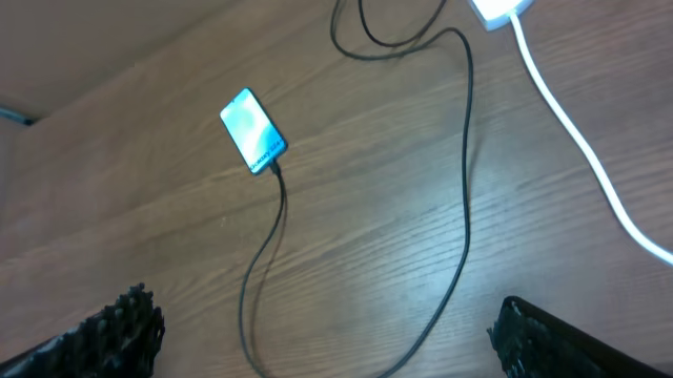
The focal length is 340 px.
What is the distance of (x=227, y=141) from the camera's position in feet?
1.957

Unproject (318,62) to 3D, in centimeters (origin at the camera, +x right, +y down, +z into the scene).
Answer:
(-2.5, -20.4, 55.7)

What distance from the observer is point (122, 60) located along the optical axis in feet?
2.655

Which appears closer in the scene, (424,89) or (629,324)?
(629,324)

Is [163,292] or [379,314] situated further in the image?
[163,292]

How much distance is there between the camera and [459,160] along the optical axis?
41.9 centimetres

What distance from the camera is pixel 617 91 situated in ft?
1.194

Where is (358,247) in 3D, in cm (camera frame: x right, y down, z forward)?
(3.2, 7.8, 44.4)

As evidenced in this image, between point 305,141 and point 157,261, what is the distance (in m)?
0.341

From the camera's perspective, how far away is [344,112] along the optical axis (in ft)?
1.669

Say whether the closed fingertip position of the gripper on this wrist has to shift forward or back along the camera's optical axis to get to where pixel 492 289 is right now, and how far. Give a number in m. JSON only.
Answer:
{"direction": "forward", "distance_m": 0.272}

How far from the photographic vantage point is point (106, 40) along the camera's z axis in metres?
0.753

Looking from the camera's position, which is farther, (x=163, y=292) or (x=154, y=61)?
(x=154, y=61)

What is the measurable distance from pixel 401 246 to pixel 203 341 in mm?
333

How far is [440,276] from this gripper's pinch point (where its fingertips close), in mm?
330

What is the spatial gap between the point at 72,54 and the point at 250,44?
465mm

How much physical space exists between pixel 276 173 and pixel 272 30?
283 millimetres

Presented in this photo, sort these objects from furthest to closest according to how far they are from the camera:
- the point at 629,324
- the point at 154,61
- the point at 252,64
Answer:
the point at 154,61
the point at 252,64
the point at 629,324

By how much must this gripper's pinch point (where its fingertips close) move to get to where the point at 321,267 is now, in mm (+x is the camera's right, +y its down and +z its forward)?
(-16, 73, 364)

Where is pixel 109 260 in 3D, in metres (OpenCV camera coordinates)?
(-0.428, 0.141, 0.649)

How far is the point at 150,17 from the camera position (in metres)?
0.714

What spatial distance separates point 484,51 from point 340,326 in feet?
1.305

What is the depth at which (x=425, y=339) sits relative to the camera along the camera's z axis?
1.254 feet

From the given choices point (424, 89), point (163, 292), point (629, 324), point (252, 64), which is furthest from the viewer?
point (252, 64)

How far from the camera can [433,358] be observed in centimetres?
37.3

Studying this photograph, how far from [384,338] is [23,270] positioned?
0.848 metres

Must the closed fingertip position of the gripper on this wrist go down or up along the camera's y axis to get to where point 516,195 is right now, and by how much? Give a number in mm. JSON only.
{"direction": "up", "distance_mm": 25}
